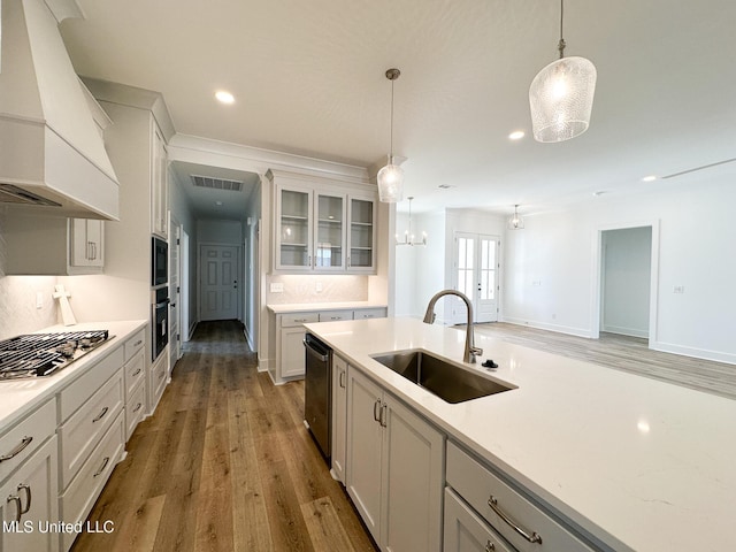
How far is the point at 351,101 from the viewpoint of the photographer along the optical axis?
101 inches

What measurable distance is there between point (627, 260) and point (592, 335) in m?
2.01

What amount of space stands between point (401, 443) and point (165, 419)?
247cm

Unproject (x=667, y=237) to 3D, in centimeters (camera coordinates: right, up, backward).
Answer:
(510, 66, -496)

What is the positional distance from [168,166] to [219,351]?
113 inches

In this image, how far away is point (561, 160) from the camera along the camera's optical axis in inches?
153

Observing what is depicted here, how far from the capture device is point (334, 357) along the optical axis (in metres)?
1.86

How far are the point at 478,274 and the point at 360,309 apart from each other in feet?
15.3

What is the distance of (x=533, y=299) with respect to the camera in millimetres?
7055

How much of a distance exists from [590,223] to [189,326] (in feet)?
27.6

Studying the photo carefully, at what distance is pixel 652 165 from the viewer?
396cm

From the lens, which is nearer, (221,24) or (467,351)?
(467,351)

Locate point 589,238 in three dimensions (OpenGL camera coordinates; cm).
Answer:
(455, 77, -600)

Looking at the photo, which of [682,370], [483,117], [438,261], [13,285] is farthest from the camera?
[438,261]

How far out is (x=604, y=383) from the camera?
1218 mm

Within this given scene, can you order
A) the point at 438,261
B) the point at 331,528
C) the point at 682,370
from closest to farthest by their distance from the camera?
1. the point at 331,528
2. the point at 682,370
3. the point at 438,261

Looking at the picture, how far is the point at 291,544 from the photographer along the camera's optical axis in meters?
1.45

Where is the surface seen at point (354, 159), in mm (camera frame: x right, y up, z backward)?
(-176, 1550, -3873)

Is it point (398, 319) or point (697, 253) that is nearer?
point (398, 319)

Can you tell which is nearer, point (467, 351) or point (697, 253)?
point (467, 351)

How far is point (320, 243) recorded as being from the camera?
12.7 feet

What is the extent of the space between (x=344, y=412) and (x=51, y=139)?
1.88m

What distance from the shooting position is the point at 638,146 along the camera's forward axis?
3391 mm
